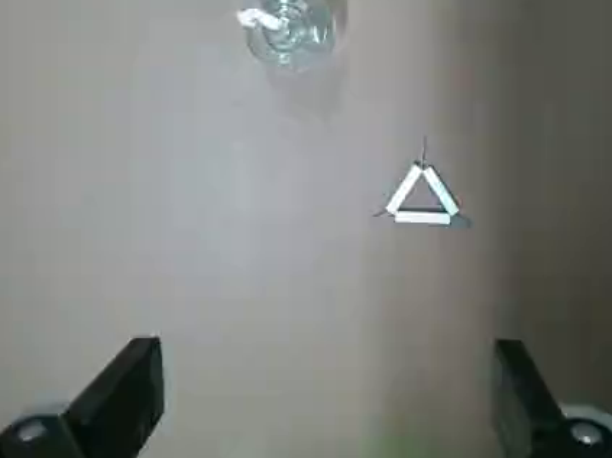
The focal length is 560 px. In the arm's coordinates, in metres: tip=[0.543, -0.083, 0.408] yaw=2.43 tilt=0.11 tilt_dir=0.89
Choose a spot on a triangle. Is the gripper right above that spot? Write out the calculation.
Triangle: at (421, 197)
Where the gripper would land: (358, 119)
Gap right in the picture ≈ 0.065 m
Gap up in the picture ≈ -0.081 m
Picture right, in the arm's axes = (cos(yaw), sin(yaw)) = (cos(2.43), sin(2.43)) = (-0.757, 0.653)
Picture up, in the arm's axes = (-sin(yaw), cos(yaw)) = (-0.653, -0.757)
Move = gap right × picture right + gap up × picture up = 0.065 × (-0.757, 0.653) + (-0.081) × (-0.653, -0.757) = (0.004, 0.104) m
Target = tip + move = (0.543, -0.083) + (0.004, 0.104) = (0.547, 0.021) m
Length of the move = √(0.004² + 0.104²) = 0.104 m
Lined up (within 0.02 m)? 0.104 ≥ 0.02, so no
